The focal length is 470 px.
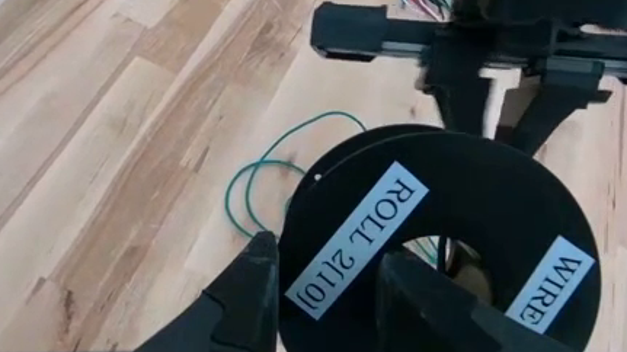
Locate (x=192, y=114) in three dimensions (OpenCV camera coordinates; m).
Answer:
(-0.108, -0.055, 0.412)

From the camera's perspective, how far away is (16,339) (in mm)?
304

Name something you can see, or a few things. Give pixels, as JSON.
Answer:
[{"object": "black spool", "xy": [440, 261]}]

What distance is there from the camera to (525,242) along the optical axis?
0.110 metres

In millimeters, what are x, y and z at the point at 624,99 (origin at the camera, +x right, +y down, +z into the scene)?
(351, -86, 552)

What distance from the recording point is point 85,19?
0.428m

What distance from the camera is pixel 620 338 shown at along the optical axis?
0.417 metres

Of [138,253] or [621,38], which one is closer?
[621,38]

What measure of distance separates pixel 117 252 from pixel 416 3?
1.358 ft

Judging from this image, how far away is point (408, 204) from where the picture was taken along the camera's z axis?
10.6 centimetres

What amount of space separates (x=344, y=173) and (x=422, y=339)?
43mm

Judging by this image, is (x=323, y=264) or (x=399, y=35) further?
(x=399, y=35)

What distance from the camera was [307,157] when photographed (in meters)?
0.421

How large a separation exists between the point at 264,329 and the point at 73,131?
370 mm

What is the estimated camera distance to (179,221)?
14.47 inches

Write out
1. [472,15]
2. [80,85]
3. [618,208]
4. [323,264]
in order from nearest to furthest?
[323,264]
[472,15]
[80,85]
[618,208]

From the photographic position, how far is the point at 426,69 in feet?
0.702

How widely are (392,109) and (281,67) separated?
116 millimetres
